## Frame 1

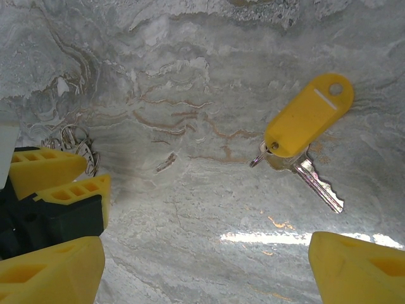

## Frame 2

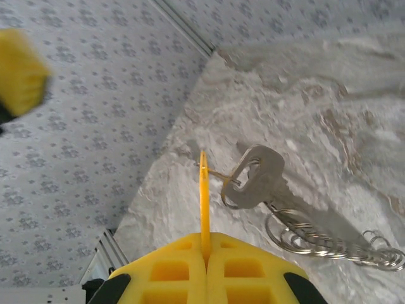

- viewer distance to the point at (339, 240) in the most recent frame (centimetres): 37.0
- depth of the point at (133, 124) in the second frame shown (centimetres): 81.1
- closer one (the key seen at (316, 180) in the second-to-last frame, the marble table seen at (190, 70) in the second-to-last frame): key
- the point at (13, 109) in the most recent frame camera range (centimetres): 17.5
